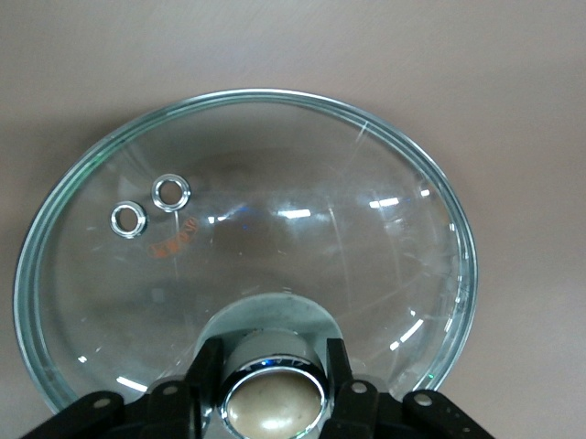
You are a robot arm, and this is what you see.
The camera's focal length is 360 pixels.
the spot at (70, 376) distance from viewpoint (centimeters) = 19.3
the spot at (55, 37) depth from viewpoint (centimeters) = 14.3
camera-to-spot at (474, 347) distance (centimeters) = 25.5
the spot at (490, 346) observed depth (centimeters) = 25.7
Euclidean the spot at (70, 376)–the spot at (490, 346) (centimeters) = 27.3
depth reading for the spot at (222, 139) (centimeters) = 18.1
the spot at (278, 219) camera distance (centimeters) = 19.9
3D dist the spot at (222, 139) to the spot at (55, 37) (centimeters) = 7.8
